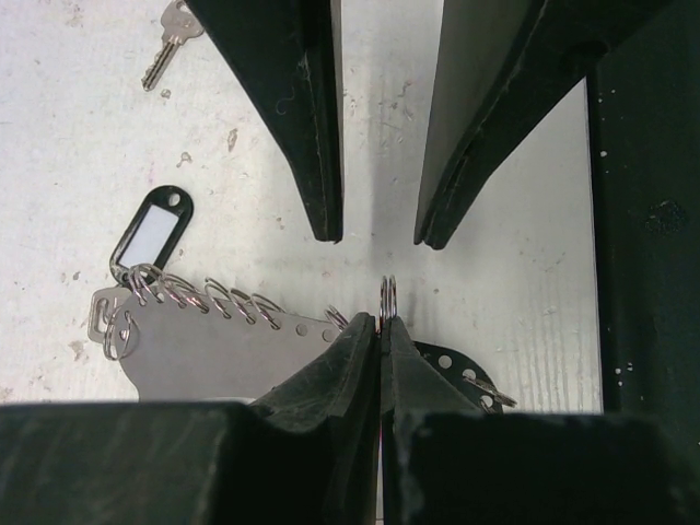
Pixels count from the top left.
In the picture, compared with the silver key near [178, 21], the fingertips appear lower.
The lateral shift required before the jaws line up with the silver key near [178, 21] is 10.5 centimetres to the left.
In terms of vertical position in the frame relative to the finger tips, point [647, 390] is further down.
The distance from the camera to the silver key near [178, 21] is 23.4 centimetres.
